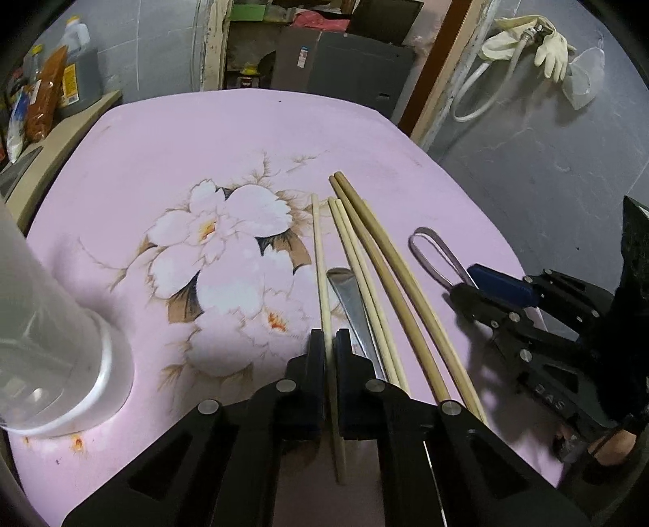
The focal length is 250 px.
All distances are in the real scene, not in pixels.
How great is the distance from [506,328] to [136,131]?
385 mm

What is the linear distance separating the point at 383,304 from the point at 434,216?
11.5cm

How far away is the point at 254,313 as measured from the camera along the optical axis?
12.4 centimetres

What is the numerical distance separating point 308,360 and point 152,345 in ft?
0.269

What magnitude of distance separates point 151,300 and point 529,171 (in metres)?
0.893

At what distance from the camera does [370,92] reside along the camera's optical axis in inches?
35.59

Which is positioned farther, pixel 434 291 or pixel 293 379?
pixel 434 291

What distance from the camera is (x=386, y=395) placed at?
7.4cm

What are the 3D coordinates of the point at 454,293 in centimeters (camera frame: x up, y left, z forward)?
(-1.3, -8.6, 15.0)

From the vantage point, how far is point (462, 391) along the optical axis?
0.410 feet

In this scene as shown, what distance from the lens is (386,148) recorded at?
270 mm

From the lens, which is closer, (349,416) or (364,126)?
(349,416)

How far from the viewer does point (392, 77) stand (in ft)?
2.806

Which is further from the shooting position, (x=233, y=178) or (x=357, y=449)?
(x=233, y=178)

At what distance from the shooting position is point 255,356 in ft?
0.365

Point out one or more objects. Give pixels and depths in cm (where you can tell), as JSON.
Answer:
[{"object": "grey cabinet", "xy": [345, 69], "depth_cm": 76.6}, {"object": "white plastic cup", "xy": [45, 345]}, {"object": "metal spoon", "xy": [353, 300], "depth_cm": 14.8}, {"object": "pink flowered table", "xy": [203, 134], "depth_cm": 20.3}]

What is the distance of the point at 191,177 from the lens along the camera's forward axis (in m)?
0.167

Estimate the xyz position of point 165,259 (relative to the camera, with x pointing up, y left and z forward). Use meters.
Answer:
(0.009, 0.097, 0.128)
